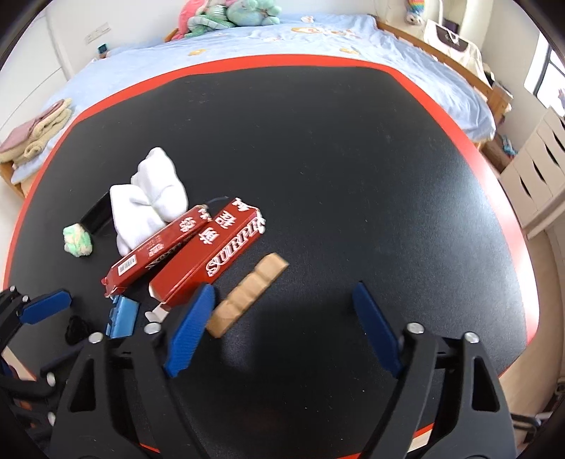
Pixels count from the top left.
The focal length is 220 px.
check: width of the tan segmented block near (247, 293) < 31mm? Yes.
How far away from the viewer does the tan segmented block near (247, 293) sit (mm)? Approximately 115mm.
